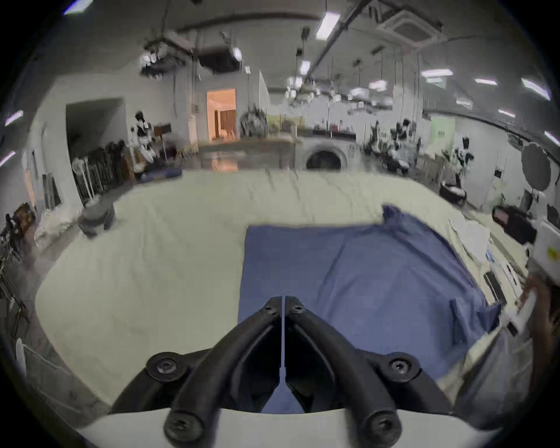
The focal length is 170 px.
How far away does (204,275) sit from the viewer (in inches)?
12.39

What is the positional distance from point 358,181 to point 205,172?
2.972ft

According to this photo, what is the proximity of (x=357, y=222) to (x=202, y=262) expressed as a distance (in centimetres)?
46.0

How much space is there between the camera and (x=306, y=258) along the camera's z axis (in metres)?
0.369

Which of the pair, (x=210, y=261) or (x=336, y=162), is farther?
(x=336, y=162)

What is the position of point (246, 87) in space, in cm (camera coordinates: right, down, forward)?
(-118.9, -486.3, 454.7)

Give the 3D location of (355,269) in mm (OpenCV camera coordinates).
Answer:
(170, 102, 342)

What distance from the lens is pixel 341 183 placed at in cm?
80.4

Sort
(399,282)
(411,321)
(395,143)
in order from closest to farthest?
(411,321), (399,282), (395,143)

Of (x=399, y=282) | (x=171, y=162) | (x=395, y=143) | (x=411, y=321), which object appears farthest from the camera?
(x=171, y=162)

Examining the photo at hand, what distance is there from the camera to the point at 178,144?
439.9 cm

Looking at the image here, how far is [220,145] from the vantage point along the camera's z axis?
119.1 centimetres

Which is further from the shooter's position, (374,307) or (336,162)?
(336,162)

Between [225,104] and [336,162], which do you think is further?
[225,104]

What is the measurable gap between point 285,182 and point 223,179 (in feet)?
1.038

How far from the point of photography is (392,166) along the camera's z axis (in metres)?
3.471

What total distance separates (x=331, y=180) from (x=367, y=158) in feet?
18.240

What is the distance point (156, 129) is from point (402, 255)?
5.814m

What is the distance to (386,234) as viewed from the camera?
1.460 feet

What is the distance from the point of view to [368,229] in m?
0.457

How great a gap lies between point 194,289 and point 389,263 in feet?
1.470

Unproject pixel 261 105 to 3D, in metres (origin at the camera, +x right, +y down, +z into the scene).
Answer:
(-0.744, -4.797, 5.559)

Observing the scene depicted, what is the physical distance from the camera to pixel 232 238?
417 mm
